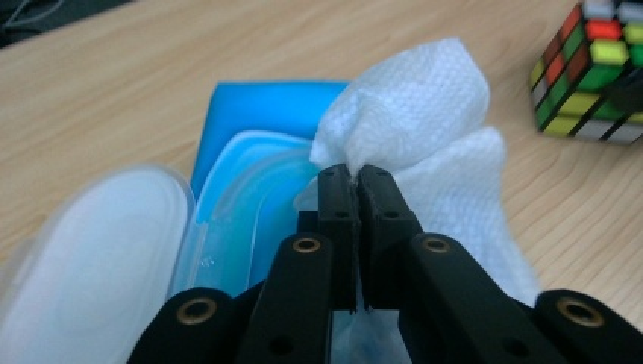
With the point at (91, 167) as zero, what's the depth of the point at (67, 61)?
Around 59 mm deeper.
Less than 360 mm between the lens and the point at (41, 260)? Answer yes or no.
yes
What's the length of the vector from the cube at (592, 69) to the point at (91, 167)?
Somewhere around 300 mm.
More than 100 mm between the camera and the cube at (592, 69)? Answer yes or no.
yes
